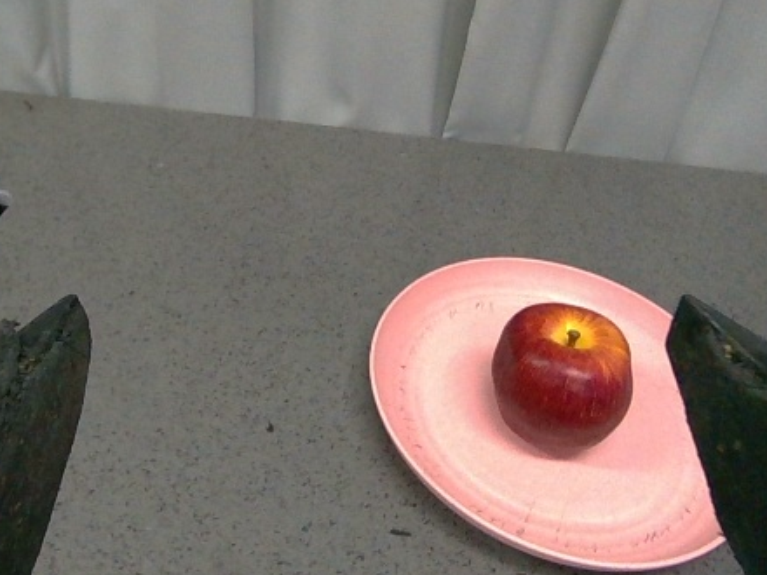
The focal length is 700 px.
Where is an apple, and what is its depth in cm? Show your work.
Pixel: (562, 377)
Edge pixels: (562, 304), (562, 453)
Apparent size = 453 − 304 = 149 px
Actual size ≈ 8.3 cm
Depth = focal length × actual size / apparent size = 700 × 8.3 / 149 = 39.0 cm
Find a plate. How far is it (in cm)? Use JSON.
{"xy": [624, 504], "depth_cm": 38.0}
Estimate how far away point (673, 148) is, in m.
0.707
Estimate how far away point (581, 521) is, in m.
0.370
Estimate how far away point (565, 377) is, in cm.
36.6
